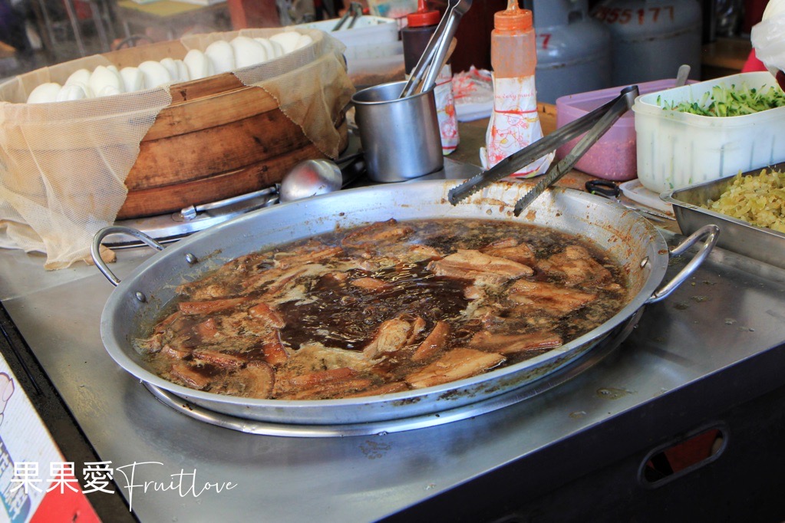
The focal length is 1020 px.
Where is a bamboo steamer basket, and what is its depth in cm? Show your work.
Location: (209, 142)
Endpoints: (139, 151), (344, 128)
Span in pixels = √((344 - 139)² + (151 - 128)²) = 206 px
Real span ≈ 26.3 cm
Distance from the camera = focal length × real span / span in pixels = 1020 × 26.3 / 206 = 130.2 cm
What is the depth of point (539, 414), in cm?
86.5
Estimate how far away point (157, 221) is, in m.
1.311
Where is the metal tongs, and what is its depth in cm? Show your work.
Location: (549, 145)
Endpoints: (453, 205), (638, 93)
Span in pixels = √((638 - 453)² + (205 - 93)²) = 216 px
Real span ≈ 22.8 cm
Distance from the camera = focal length × real span / span in pixels = 1020 × 22.8 / 216 = 107.7 cm
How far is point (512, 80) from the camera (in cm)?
123.9
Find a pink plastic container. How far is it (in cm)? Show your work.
Location: (614, 139)
Endpoints: (595, 175), (620, 86)
Span in pixels = √((620 - 595)² + (175 - 86)²) = 92 px
Real span ≈ 11.6 cm
Distance from the camera = focal length × real span / span in pixels = 1020 × 11.6 / 92 = 128.6 cm
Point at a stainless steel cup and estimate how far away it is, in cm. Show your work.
Location: (398, 133)
Endpoints: (376, 85), (418, 175)
Span in pixels = √((418 - 376)² + (175 - 85)²) = 99 px
Real span ≈ 13.0 cm
Distance from the camera = focal length × real span / span in pixels = 1020 × 13.0 / 99 = 133.9 cm
